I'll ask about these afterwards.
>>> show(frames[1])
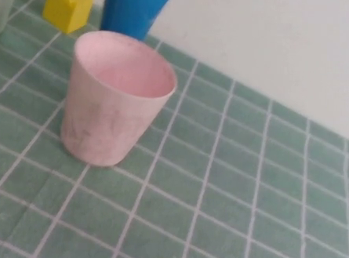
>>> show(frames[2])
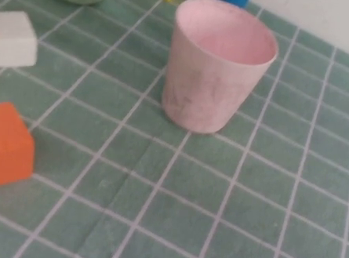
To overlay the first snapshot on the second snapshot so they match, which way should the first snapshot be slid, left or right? right
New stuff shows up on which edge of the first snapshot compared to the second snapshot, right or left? right
